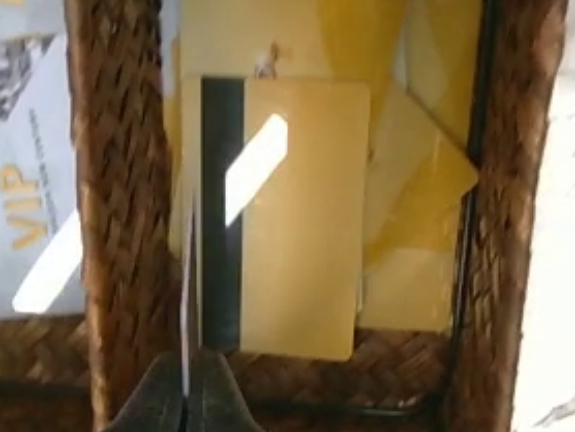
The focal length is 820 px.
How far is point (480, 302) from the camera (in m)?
0.21
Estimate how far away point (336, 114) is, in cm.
22.7
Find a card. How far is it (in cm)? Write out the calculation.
Location: (278, 147)
Endpoints: (264, 352), (277, 79)
Size in the image = √((277 - 264)² + (352 - 79)²) = 273 px
True size ≈ 8.4 cm
Depth = focal length × true size / size in the image = 820 × 8.4 / 273 = 25.2 cm
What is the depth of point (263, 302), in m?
0.25
